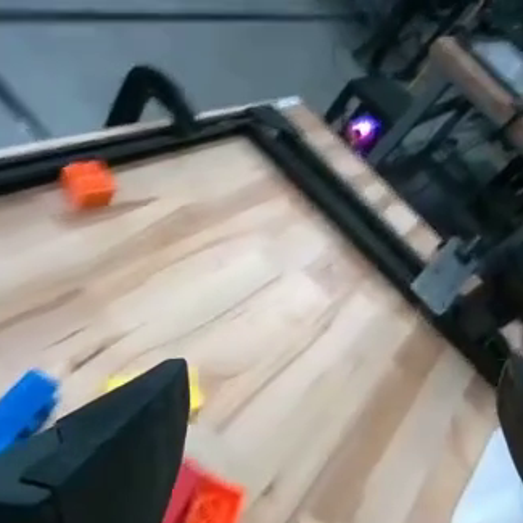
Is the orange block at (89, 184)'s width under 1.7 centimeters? No
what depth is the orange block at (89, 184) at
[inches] 17.0 inches
